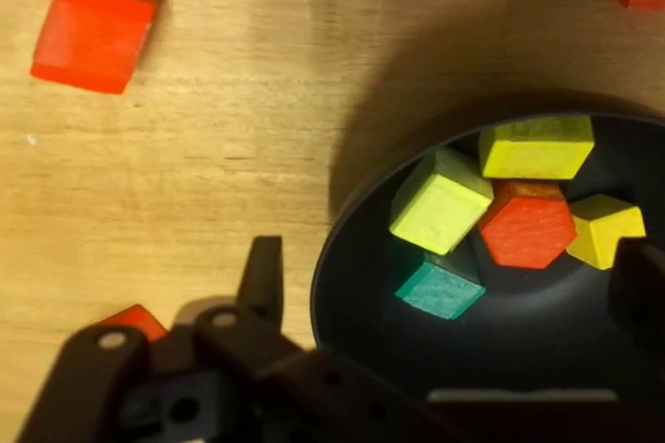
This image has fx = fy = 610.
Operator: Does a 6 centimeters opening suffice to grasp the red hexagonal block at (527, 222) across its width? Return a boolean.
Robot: True
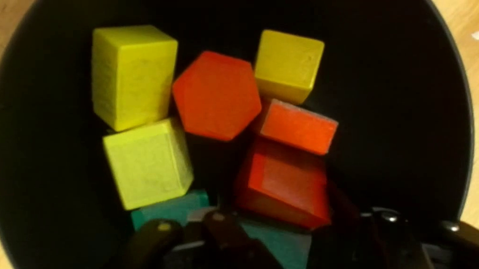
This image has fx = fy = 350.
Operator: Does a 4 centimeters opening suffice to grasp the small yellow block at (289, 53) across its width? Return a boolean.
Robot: True
